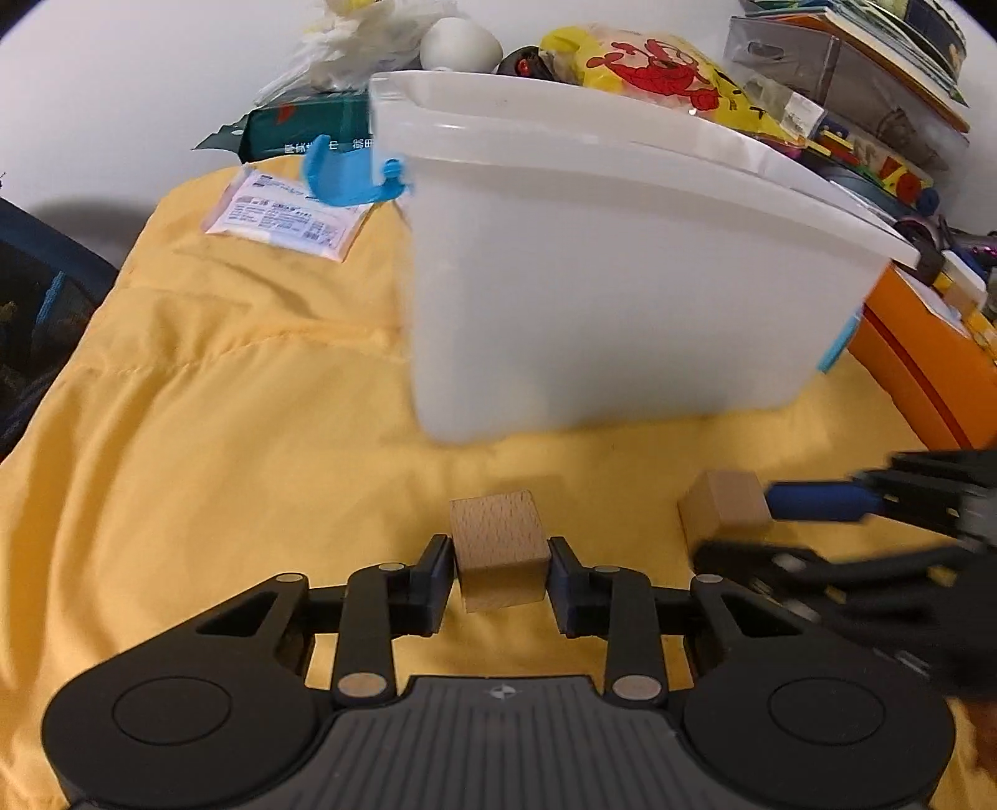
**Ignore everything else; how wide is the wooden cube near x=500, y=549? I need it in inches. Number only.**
1

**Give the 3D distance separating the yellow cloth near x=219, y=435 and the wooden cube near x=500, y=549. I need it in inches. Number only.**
5

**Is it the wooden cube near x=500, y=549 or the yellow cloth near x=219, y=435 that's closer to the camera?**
wooden cube

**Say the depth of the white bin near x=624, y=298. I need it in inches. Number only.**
6

